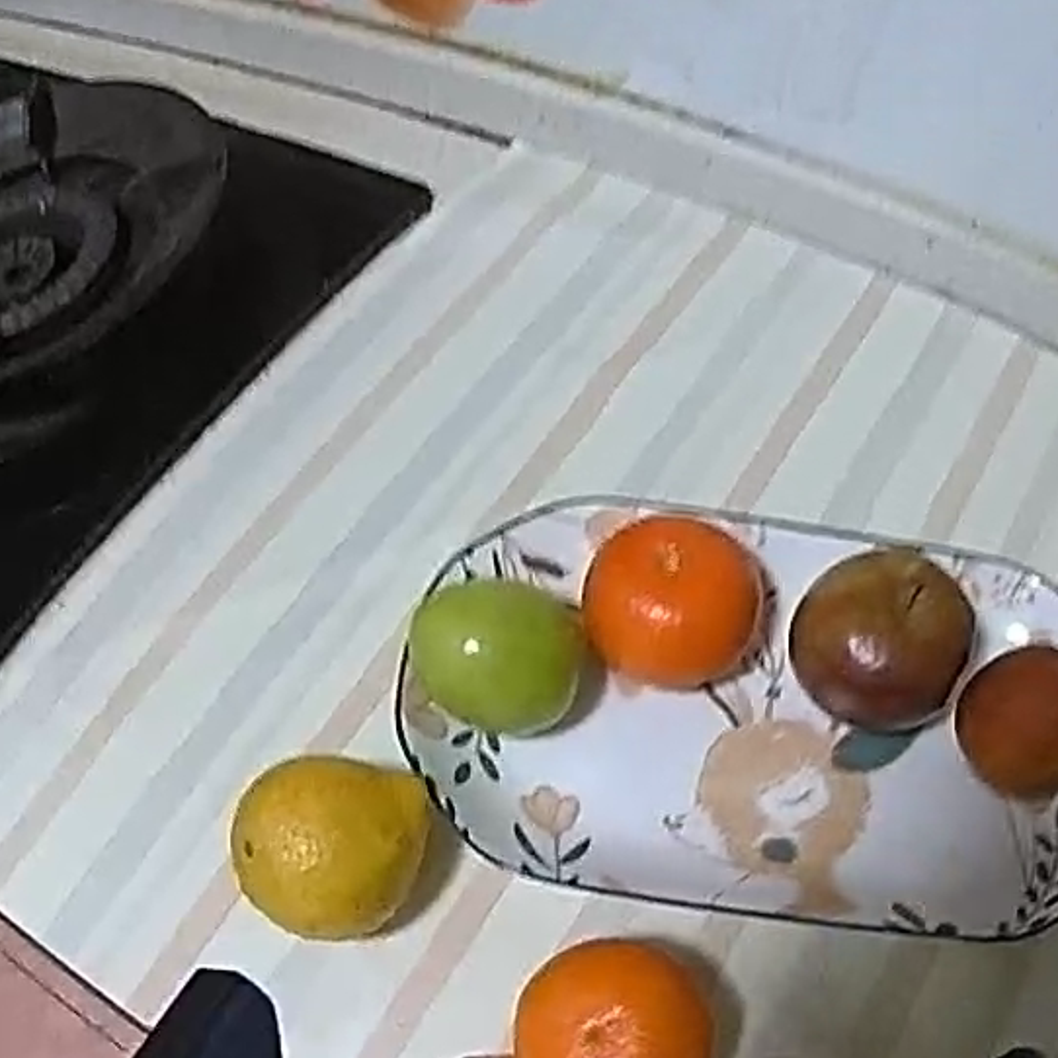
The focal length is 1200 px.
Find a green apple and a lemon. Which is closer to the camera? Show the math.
Green apple: at (496, 658), depth ≈ 39.8 cm
Lemon: at (330, 844), depth ≈ 35.9 cm
Comparison: 35.9 < 39.8
Answer: lemon
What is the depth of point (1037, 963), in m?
0.41
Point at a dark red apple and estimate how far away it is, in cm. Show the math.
Pixel: (877, 639)
Edges: (835, 719), (925, 557)
Span in pixels = √((925 − 835)² + (719 − 557)²) = 185 px
Physical span ≈ 6.5 cm
Distance from the camera = focal length × physical span / span in pixels = 1200 × 6.5 / 185 = 42.2 cm
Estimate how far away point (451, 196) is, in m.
0.59
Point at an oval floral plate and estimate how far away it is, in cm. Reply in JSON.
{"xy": [873, 869], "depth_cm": 41.7}
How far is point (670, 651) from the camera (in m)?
0.42
